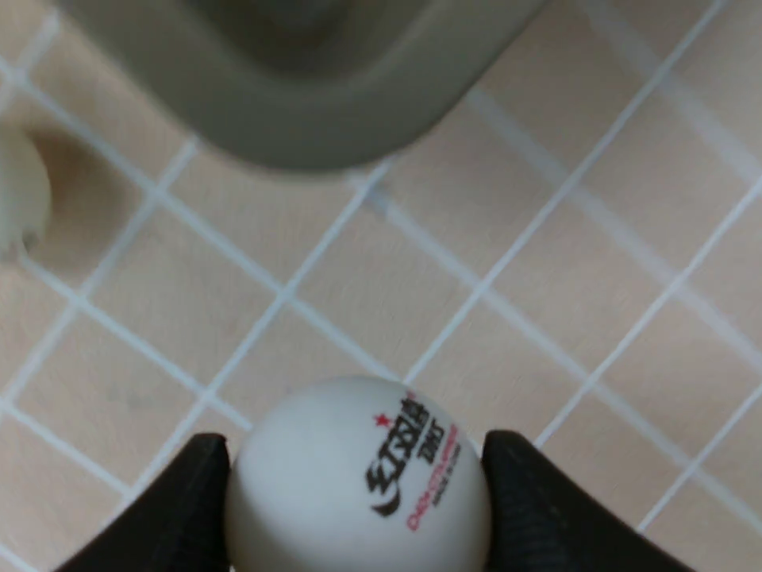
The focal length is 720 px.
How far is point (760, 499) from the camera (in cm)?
24.6
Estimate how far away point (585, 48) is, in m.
0.211
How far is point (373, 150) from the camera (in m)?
0.124
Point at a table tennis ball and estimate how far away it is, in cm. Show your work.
Position in the image: (358, 497)
Edge pixels: (231, 474), (483, 474)
Apparent size = 483 - 231 = 252 px
True size ≈ 3.7 cm
Distance = focal length × true size / apparent size = 720 × 3.7 / 252 = 10.6 cm
